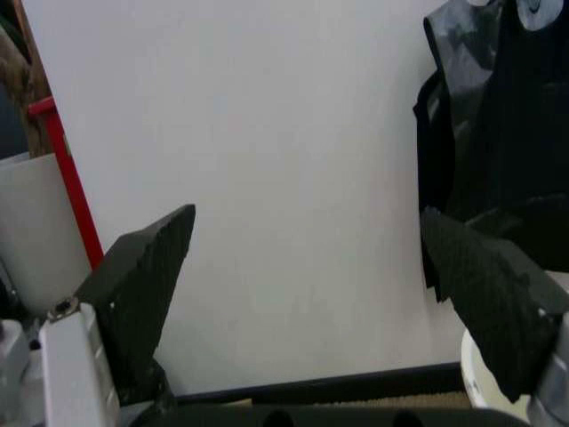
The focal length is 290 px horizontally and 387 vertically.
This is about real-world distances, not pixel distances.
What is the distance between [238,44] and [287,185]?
0.196 m

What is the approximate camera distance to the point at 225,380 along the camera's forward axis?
25.73 inches

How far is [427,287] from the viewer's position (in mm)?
534

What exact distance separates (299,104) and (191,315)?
0.393 meters

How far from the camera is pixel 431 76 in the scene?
0.452m

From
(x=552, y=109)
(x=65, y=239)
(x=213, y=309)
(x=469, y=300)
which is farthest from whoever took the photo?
(x=65, y=239)

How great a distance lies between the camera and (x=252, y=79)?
1.588 feet

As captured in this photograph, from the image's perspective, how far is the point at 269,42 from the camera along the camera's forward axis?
1.536 ft

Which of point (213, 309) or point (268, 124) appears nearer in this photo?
point (268, 124)

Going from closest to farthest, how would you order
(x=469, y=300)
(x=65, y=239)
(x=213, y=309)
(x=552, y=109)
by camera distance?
1. (x=469, y=300)
2. (x=552, y=109)
3. (x=213, y=309)
4. (x=65, y=239)

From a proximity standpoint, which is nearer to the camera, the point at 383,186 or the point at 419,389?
the point at 383,186

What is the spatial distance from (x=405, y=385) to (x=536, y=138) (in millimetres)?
422

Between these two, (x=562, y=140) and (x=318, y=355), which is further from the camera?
(x=318, y=355)

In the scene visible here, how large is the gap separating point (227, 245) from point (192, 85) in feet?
0.748

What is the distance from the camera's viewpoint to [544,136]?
0.437m

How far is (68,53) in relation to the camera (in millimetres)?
492

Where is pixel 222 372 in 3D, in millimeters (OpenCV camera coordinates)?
(-134, 261, 648)

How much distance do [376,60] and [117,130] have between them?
0.461 metres

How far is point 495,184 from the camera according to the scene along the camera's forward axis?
18.43 inches

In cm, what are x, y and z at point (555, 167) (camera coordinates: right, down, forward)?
(42.6, -5.8, 44.6)

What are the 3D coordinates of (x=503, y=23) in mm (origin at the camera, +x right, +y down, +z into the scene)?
(306, -201, 395)

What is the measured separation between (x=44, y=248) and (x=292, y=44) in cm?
80.7

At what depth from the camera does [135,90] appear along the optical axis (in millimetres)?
501
